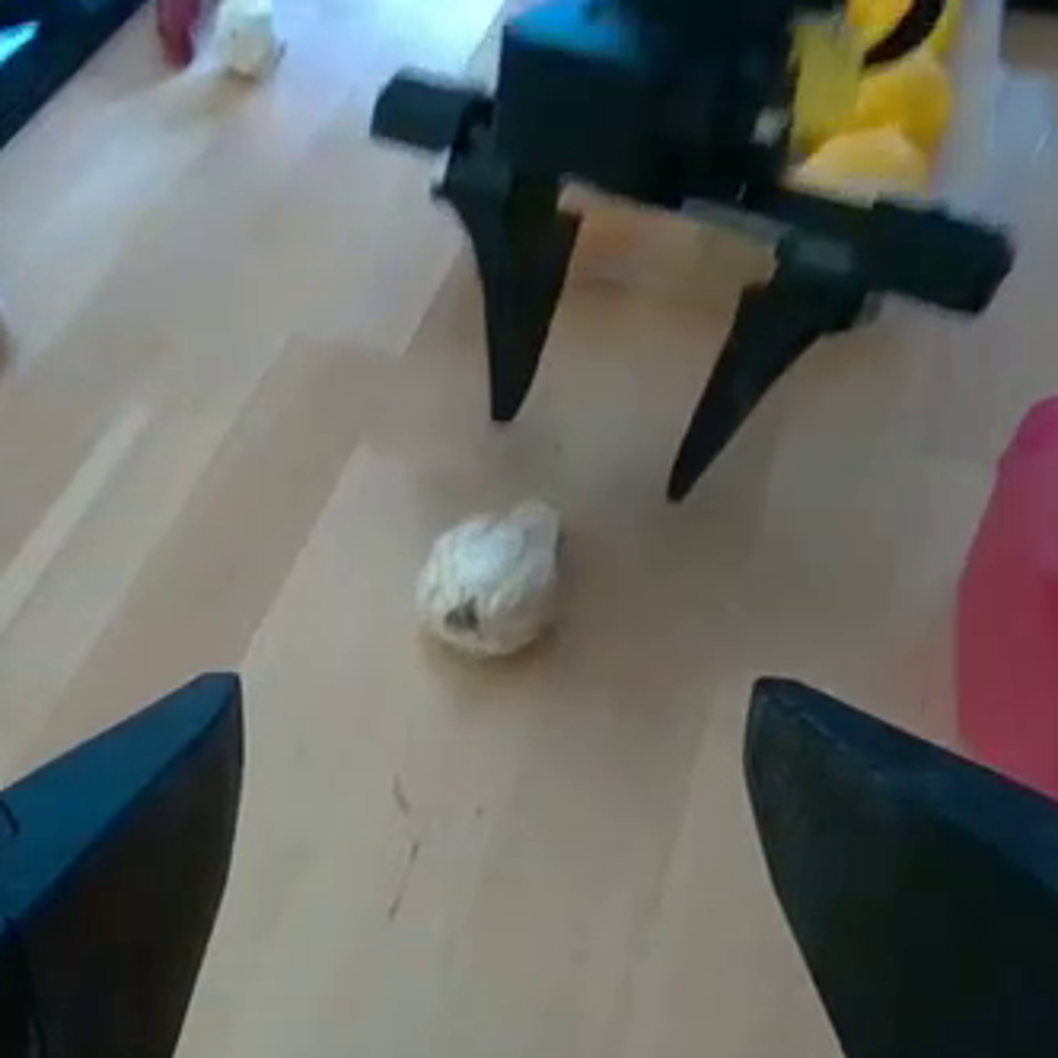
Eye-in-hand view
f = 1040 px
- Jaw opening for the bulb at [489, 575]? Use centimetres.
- 4.1 cm
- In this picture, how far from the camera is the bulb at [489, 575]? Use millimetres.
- 295 mm
